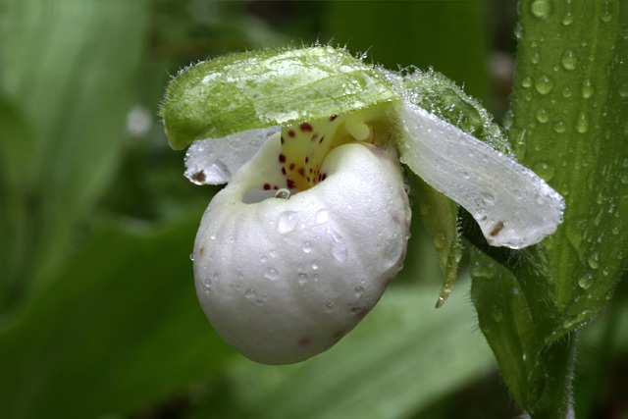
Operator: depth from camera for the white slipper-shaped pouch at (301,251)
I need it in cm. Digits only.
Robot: 7
